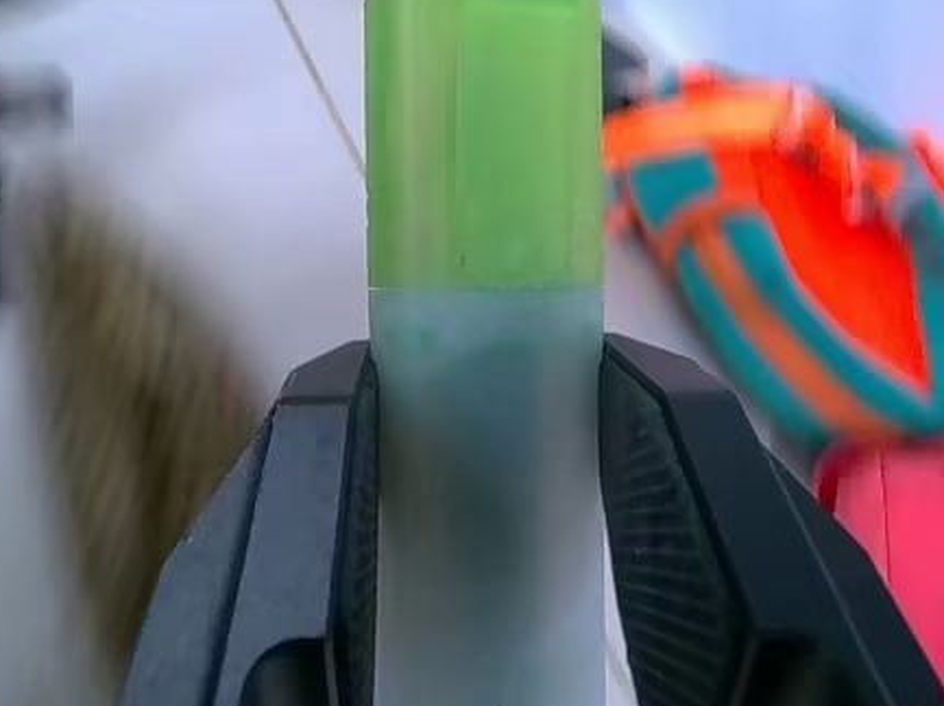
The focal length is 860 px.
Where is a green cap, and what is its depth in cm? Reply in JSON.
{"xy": [482, 131], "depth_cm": 8.8}
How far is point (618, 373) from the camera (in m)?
0.090
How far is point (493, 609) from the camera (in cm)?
9.4
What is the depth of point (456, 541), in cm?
9.3
